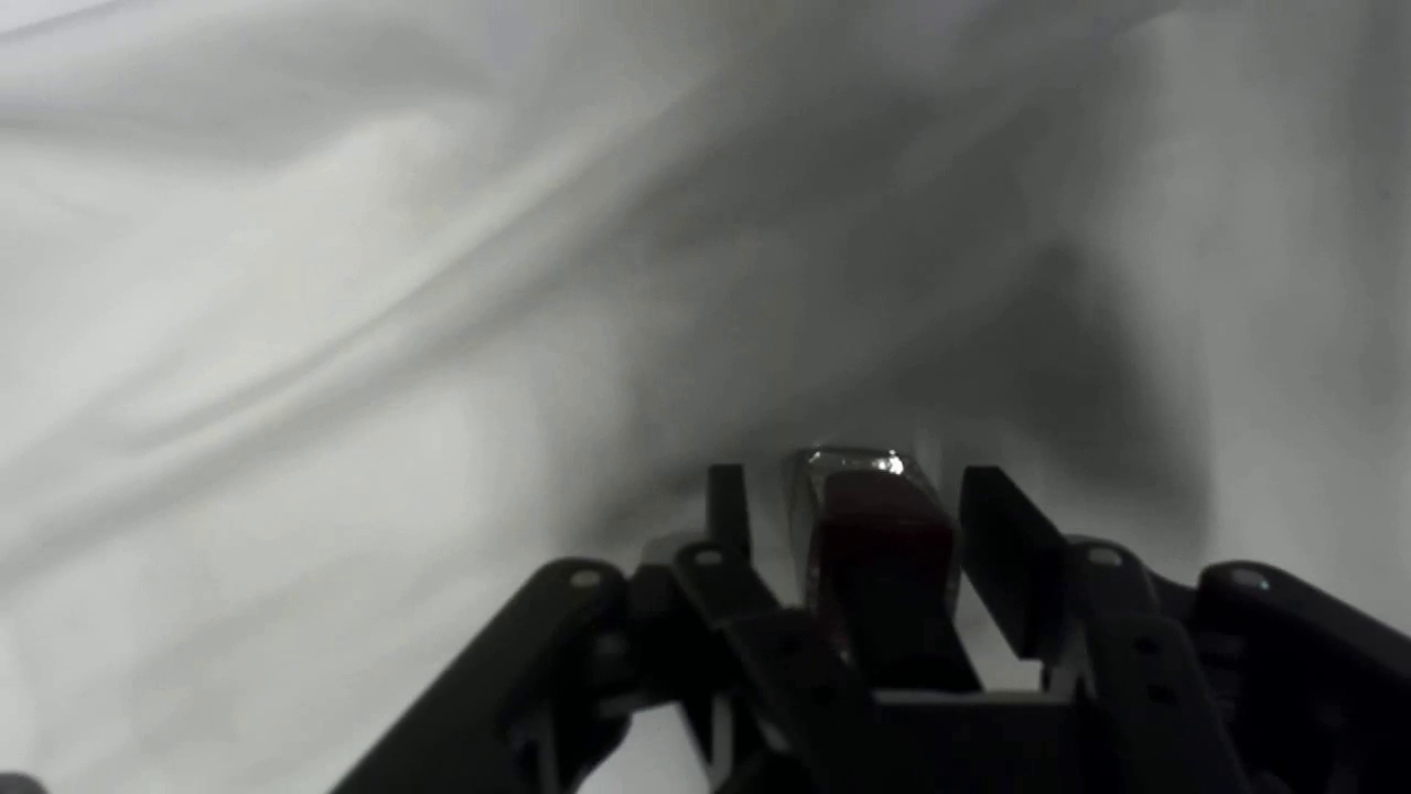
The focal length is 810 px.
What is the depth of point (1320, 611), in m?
0.110
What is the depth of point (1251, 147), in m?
0.160
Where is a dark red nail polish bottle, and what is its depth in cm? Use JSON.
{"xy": [887, 524], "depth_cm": 13.8}
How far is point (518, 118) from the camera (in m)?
0.165
